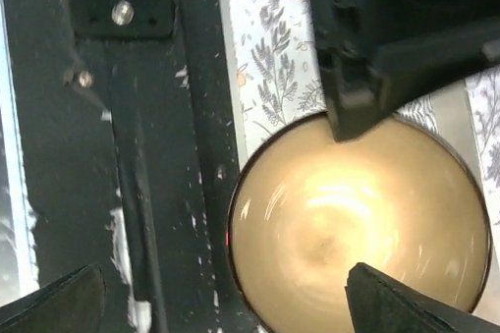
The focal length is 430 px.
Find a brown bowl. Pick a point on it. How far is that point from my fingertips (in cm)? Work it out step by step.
Where the fingertips would meet: pixel (224, 273), depth: about 14.9 cm
Brown bowl: pixel (371, 200), depth: about 24.6 cm
Ahead = object depth - fingertip depth = 24.6 - 14.9 = 9.7 cm
Right of the fingertips: about 8.5 cm
Down from the fingertips: about -3.0 cm
Total distance = sqrt(ahead^2 + right^2 + down^2) = sqrt(9.7^2 + 8.5^2 + (-3.0)^2) = 13.2 cm
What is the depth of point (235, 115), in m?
0.33
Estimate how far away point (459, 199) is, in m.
0.21
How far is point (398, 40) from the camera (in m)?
0.12
